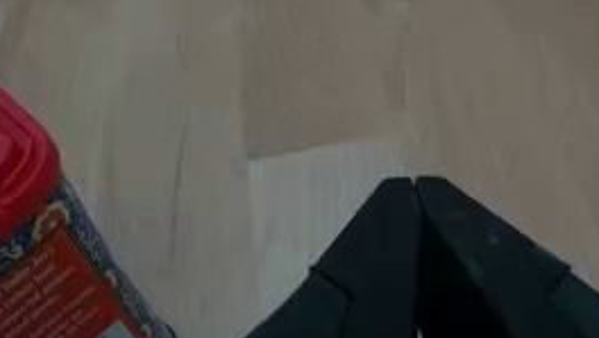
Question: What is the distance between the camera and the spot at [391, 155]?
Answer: roughly 21.0 centimeters

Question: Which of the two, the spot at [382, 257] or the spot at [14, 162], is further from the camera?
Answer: the spot at [14, 162]

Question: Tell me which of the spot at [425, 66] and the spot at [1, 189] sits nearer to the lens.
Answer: the spot at [1, 189]

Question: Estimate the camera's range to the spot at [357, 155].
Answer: roughly 21.2 centimeters

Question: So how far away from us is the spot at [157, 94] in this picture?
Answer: roughly 23.9 centimeters

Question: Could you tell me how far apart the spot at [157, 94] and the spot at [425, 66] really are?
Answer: roughly 8.6 centimeters

